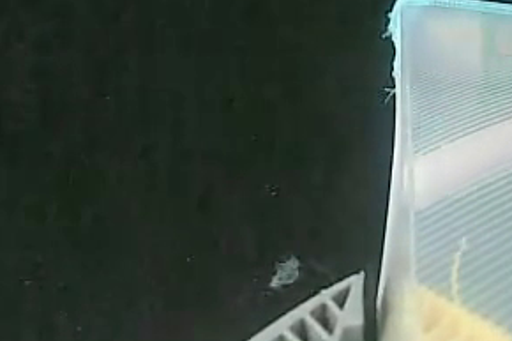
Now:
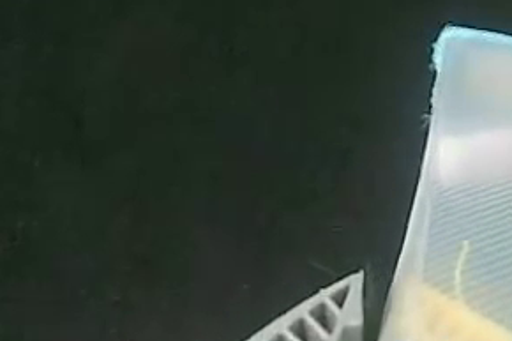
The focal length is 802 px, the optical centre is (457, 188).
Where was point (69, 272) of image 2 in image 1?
[8, 264]
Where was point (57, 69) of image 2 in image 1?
out of view
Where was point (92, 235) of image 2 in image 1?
[26, 225]
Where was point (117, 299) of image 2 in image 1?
[59, 285]
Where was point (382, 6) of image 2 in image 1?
out of view
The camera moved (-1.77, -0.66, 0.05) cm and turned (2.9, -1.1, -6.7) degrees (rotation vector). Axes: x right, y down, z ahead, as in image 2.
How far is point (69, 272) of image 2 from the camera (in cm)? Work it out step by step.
Match in image 1: (8, 264)
Lens distortion: small
Corrected for the turn = (8, 264) rotated by (-2.9, 1.1, 6.7) degrees = (18, 252)
Disparity in x = 18 - 69 = -51 px
Pixels from centre = 18 - 457 = -439 px
Depth = (focal length * move right - pixels from centre * move ahead) / disparity = (802 * (-1.77) - (-439) * 0.05) / (-51) = (-1419.54 - (-21.95)) / (-51) = -1397.59 / (-51) = 27.4 cm
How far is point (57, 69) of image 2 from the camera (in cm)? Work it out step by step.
Match in image 1: out of view, so can't triangulate
Depth ~ 28.9 cm
